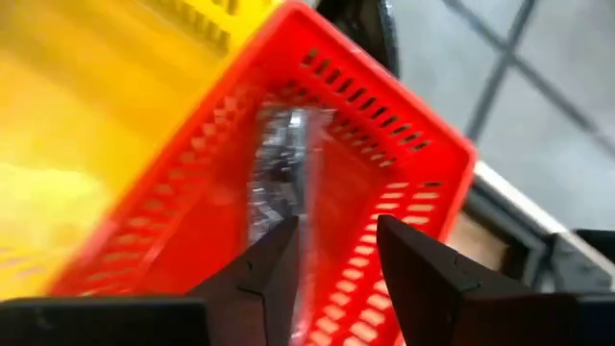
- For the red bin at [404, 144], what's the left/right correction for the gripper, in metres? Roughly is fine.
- Close to 0.04 m to the right.
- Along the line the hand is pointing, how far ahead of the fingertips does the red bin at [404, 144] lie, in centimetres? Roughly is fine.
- About 6 cm, forward only.
